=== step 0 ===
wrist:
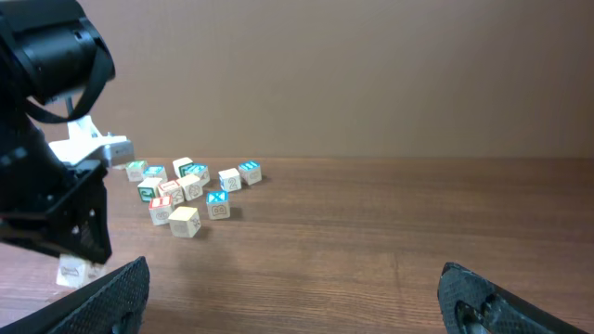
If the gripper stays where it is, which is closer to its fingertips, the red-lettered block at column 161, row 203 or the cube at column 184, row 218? The cube
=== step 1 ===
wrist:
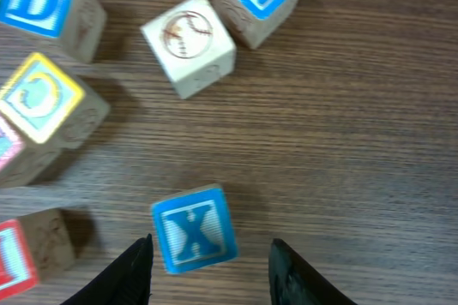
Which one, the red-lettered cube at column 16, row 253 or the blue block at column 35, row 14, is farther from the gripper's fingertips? The blue block
